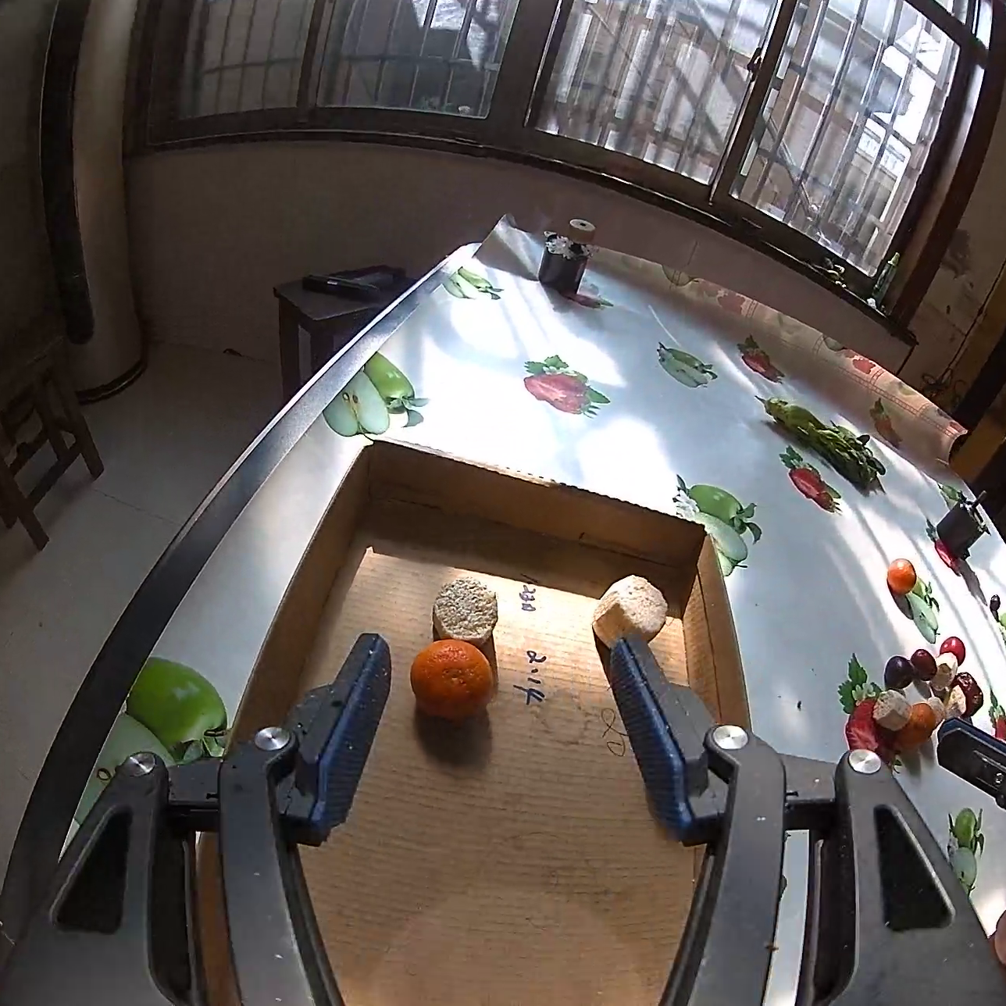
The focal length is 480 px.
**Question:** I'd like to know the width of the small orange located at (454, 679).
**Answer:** 3.5 cm

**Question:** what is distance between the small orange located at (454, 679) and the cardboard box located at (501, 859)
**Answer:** 8.1 cm

